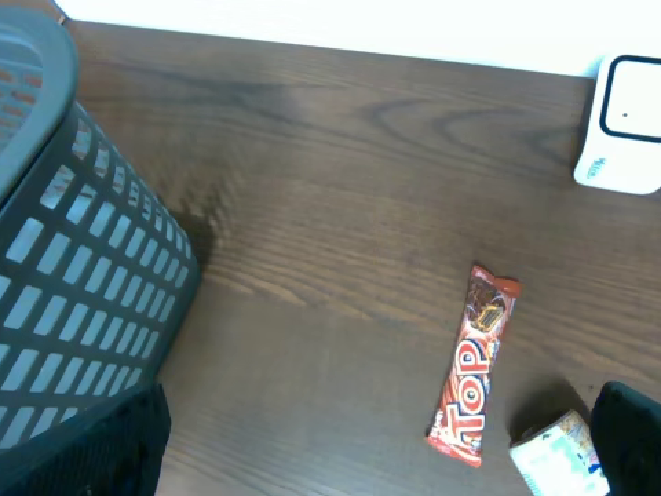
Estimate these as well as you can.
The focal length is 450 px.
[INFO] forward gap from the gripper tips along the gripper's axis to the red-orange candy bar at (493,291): 0.312 m
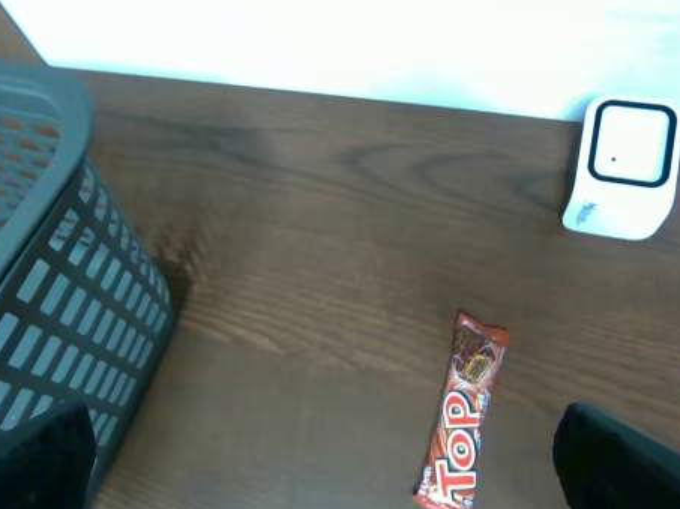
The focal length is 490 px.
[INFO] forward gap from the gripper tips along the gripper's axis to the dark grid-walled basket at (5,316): 0.163 m
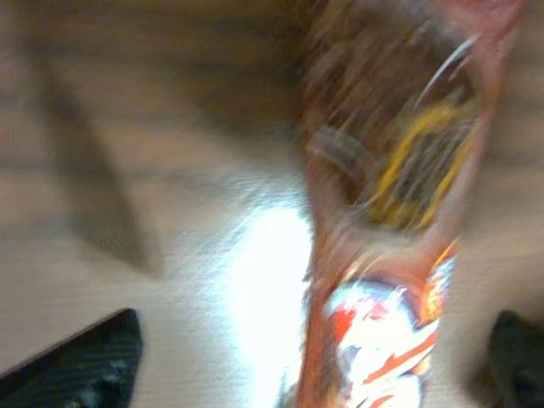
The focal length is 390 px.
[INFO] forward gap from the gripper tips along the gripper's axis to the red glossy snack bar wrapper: 0.007 m
